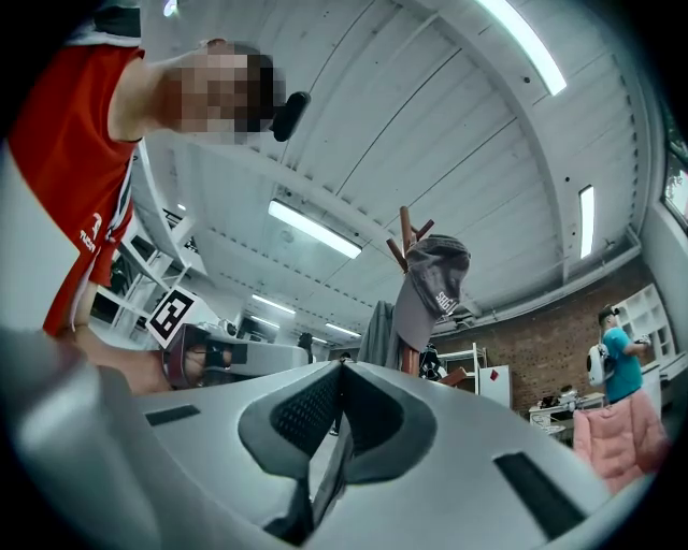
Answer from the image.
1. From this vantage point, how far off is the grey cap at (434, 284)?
30 cm.
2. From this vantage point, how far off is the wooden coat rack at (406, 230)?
47 cm.
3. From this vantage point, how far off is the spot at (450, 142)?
105 cm.
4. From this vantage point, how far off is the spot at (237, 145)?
135 cm.
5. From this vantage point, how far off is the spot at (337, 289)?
361 cm.
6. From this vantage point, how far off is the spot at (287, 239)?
214 cm.
